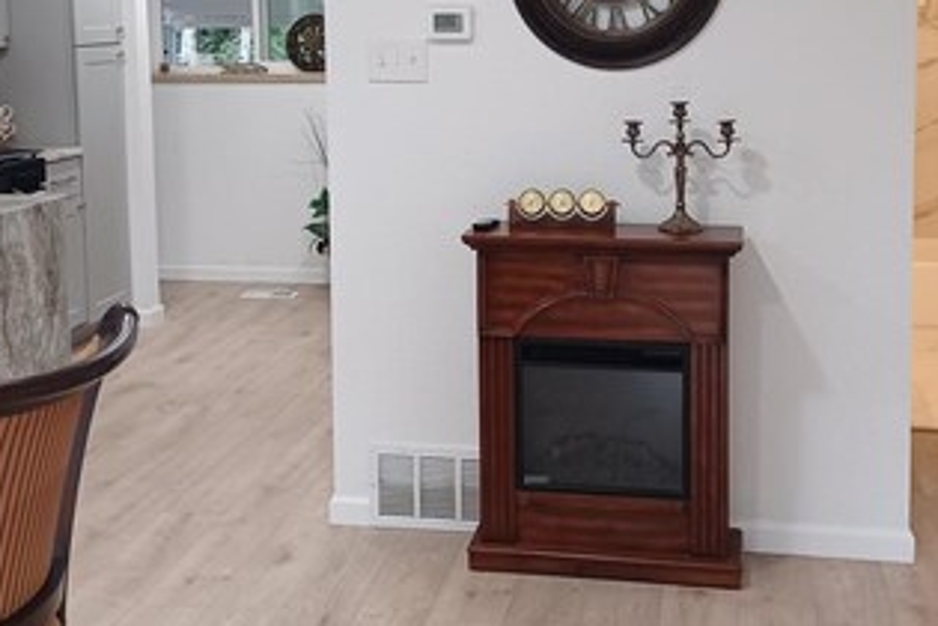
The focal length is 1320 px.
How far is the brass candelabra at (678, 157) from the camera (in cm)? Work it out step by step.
Edge pixels: (680, 100), (680, 236)
True span ≈ 35.9 cm
Apparent span = 236 - 100 = 136 px
Distance from the camera = focal length × true span / apparent span = 1320 × 35.9 / 136 = 348.4 cm
